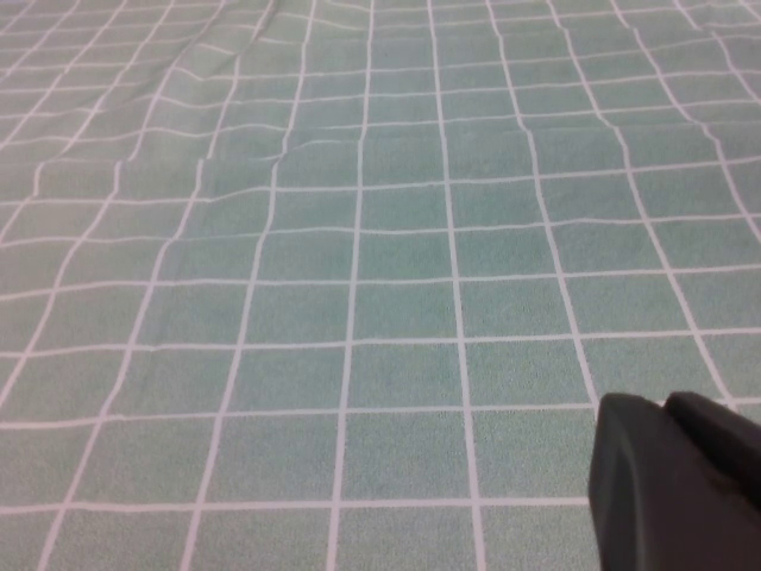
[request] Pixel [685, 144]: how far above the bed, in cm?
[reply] 0.0 centimetres
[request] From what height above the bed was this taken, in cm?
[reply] 22.3 centimetres
